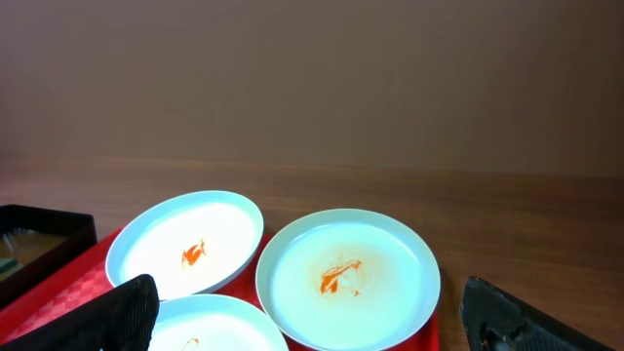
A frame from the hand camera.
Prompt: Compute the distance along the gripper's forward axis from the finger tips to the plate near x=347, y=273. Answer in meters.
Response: approx. 0.193 m

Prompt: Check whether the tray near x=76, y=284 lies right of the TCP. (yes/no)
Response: no

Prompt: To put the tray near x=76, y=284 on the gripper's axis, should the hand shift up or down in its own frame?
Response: down

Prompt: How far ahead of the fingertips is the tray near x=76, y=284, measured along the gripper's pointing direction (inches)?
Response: approx. 7.9 in

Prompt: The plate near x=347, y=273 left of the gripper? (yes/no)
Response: no

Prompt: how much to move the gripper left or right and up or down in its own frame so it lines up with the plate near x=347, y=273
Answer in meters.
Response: 0.040 m to the right, then 0.166 m down

